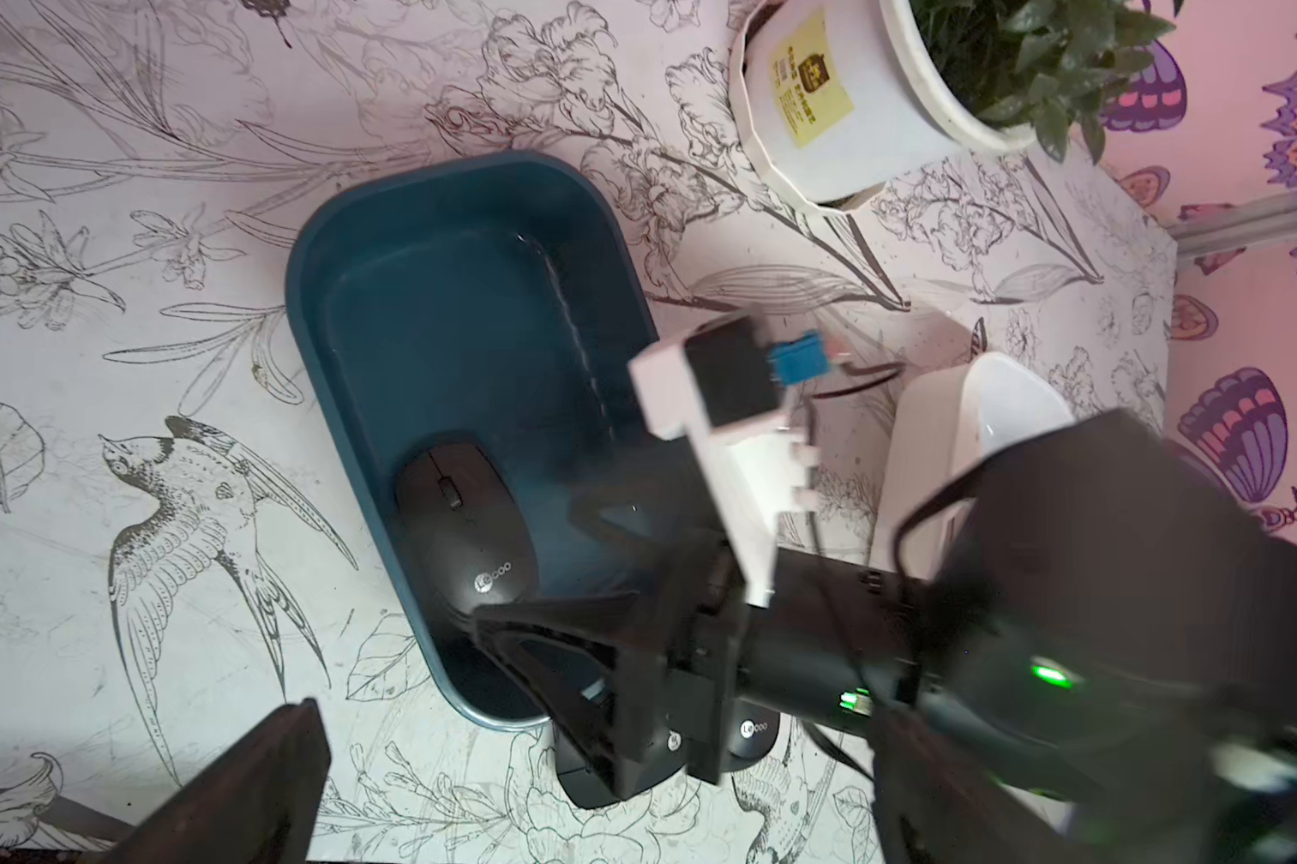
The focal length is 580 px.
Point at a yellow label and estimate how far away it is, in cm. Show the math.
Pixel: (811, 98)
Endpoints: (773, 89), (835, 70)
Span in the image = sqrt((835 - 773)**2 + (89 - 70)**2) = 65 px
True span ~ 4.2 cm
Distance from the camera = focal length * true span / span in the image = 580 * 4.2 / 65 = 37.5 cm
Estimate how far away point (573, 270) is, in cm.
34.0
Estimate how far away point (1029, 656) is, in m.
0.131
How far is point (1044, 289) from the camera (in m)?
0.596
